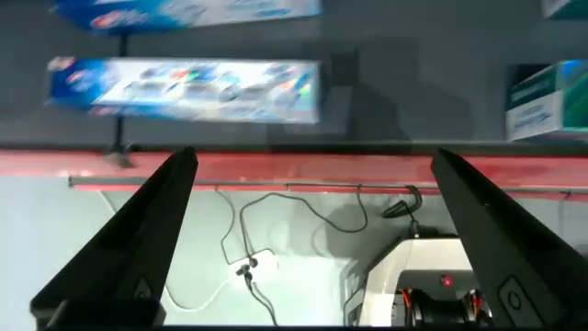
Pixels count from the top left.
true distance the blue-and-white box at (184, 87) to the spot at pixel (98, 129) (m) = 0.11
range to the blue-and-white box at (184, 87) (m) = 0.22
estimated depth of the spot at pixel (98, 129) (m) = 0.26
farther from lens, the spot at pixel (283, 169) or the spot at pixel (207, 219) = spot at pixel (207, 219)
the spot at pixel (177, 52) z distance from camera (m) = 0.26
the spot at pixel (269, 165) z distance from camera (m) = 0.25
dist the spot at pixel (177, 52) to the spot at pixel (301, 169) (m) = 0.15
